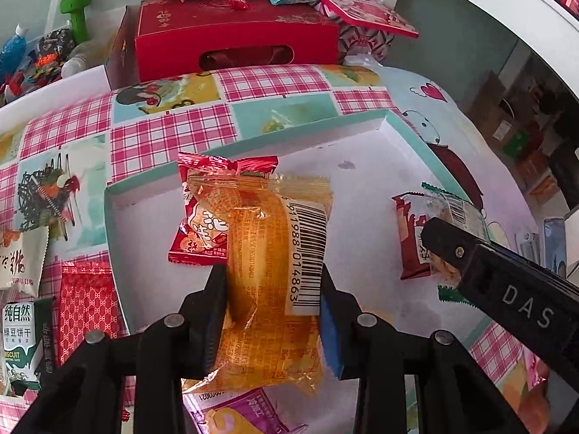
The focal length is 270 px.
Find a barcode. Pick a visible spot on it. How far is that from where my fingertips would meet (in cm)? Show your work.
Where the fingertips would meet: at (266, 272), depth ≈ 13.1 cm
Barcode: at (305, 216), depth ≈ 10.0 cm
Forward = object depth − fingertip depth = 10.0 − 13.1 = -3.1 cm
Right of the fingertips ≈ 1.5 cm
Down from the fingertips ≈ -3.0 cm
Straight-line distance = √(forward² + right² + down²) = √((-3.1)² + 1.5² + (-3.0)²) = 4.6 cm
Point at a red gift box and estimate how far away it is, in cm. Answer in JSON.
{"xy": [194, 35], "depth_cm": 31.3}
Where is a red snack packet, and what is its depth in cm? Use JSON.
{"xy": [199, 242], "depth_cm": 17.2}
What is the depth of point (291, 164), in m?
0.24
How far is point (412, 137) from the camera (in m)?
0.25
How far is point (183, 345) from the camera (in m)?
0.07
